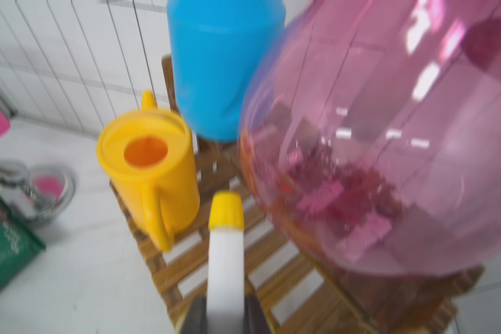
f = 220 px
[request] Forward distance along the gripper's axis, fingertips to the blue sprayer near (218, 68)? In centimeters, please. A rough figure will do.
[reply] 12 cm.
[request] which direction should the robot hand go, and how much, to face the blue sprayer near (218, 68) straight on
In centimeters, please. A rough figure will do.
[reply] 1 cm to the left and 8 cm up.
